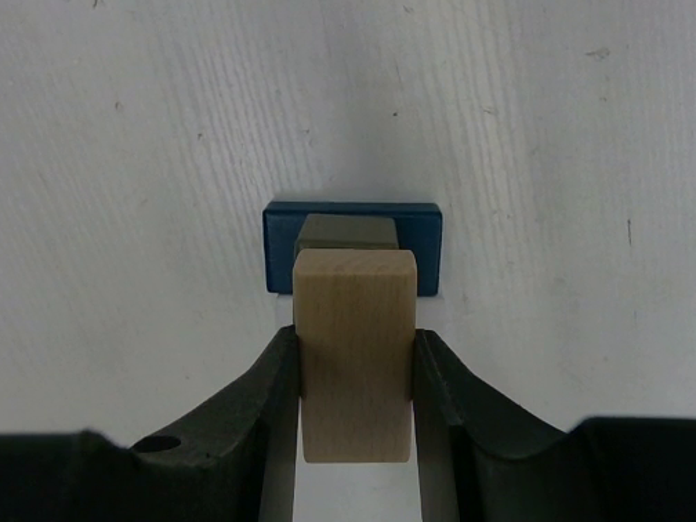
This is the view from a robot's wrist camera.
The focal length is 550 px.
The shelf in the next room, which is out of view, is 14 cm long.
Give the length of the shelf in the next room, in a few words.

14 cm

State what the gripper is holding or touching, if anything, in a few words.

A light wooden block

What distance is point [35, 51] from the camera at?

As far as I can tell, point [35, 51] is 6.9 inches from the camera.

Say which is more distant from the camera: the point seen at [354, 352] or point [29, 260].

Ranking the point seen at [354, 352] and point [29, 260] by depth, the farther comes out as point [29, 260].

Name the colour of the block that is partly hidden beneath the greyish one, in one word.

Blue

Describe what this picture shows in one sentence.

A dark two-fingered gripper holds a light wooden block above a pale surface, with a greyish block and a dark blue block partly hidden behind it.

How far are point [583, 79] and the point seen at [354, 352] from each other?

The distance from point [583, 79] to the point seen at [354, 352] is 4.5 inches.

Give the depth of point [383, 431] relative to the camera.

The photo places point [383, 431] at a depth of 5.7 inches.

